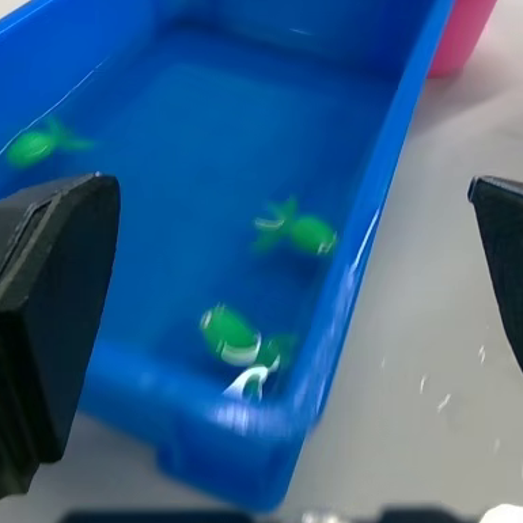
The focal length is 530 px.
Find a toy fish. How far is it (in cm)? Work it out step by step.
Location: (311, 234)
Endpoints: (256, 221), (331, 229)
Apparent span = √((331 − 256)² + (229 − 221)²) = 75 px
Actual span ≈ 3.5 cm
Distance = focal length × actual span ÷ apparent span = 530 × 3.5 ÷ 75 = 24.7 cm
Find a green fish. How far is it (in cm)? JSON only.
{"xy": [33, 146], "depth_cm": 25.3}
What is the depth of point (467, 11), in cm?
32.4
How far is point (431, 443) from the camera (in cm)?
19.1
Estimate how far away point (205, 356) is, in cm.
19.8
